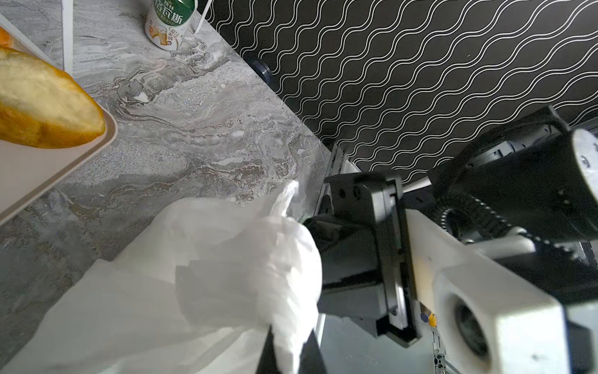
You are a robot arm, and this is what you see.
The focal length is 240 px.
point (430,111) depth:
616 mm.
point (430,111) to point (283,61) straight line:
397 mm.
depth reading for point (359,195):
148 mm.
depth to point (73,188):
298 mm.
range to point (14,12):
320 mm.
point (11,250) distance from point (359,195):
354 mm.
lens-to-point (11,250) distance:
247 mm.
